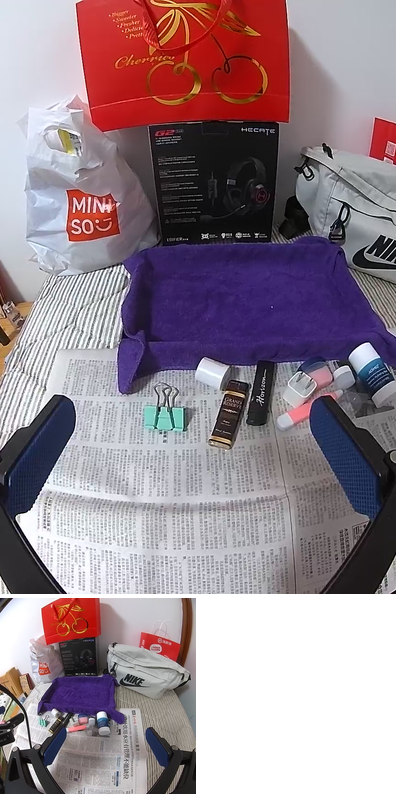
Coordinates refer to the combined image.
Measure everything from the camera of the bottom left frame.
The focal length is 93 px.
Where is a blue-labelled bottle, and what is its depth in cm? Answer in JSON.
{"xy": [103, 723], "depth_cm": 28.2}
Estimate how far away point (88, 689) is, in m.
0.445
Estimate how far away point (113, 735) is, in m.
0.285
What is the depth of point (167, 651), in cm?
37.1
